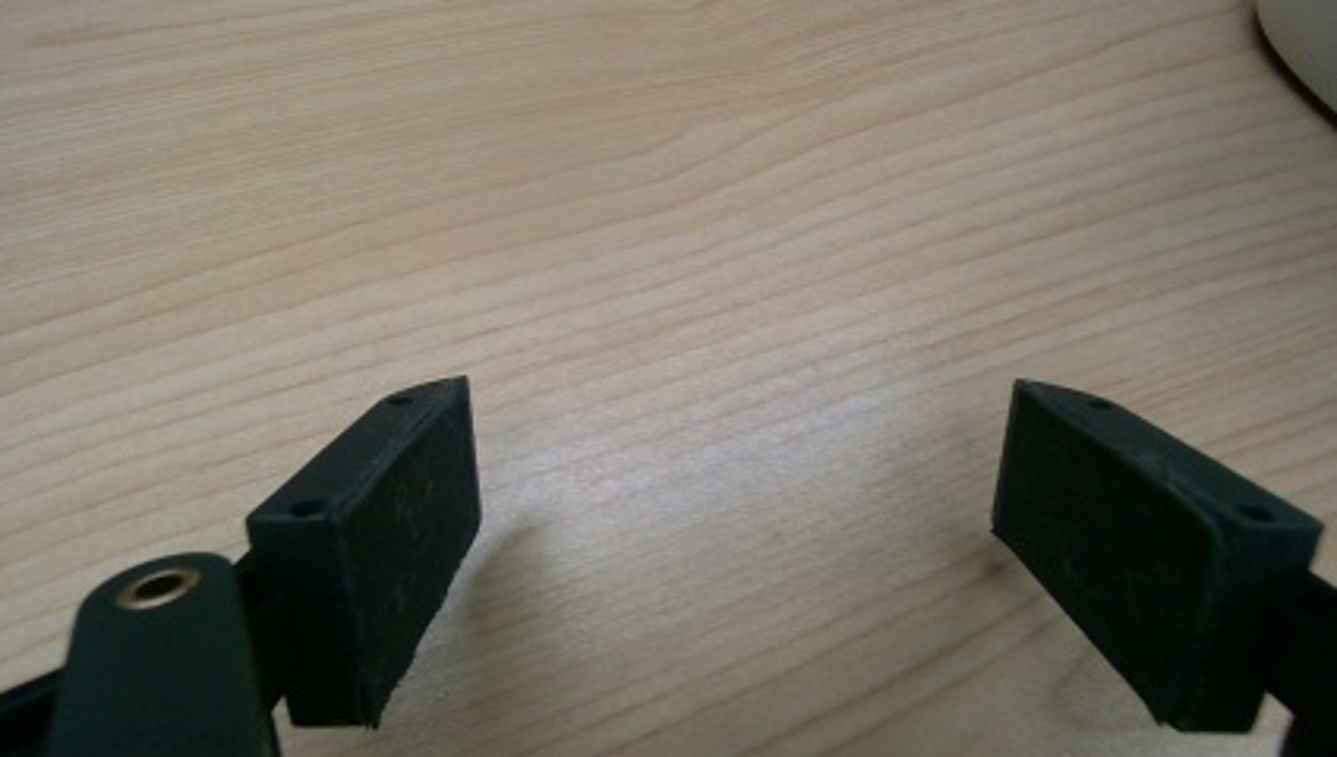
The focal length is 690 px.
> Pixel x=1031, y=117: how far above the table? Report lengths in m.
Pixel x=1031, y=117 is 0.000 meters above the table.
